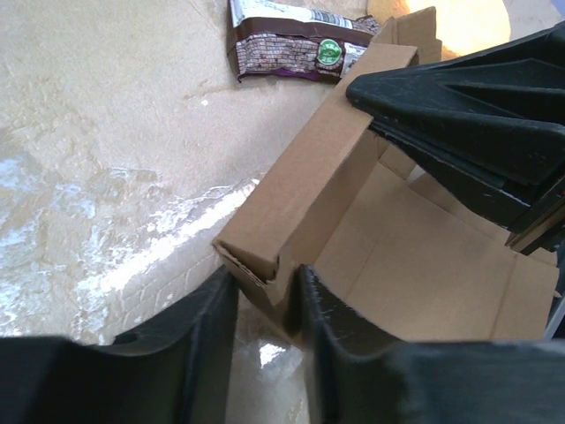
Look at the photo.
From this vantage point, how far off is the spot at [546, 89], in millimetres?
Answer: 114 millimetres
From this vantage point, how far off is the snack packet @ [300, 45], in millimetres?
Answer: 207 millimetres
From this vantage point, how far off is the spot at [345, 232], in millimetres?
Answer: 204 millimetres
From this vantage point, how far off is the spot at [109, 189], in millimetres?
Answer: 166 millimetres
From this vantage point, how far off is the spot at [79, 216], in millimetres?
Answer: 158 millimetres
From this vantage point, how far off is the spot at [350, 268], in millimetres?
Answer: 197 millimetres
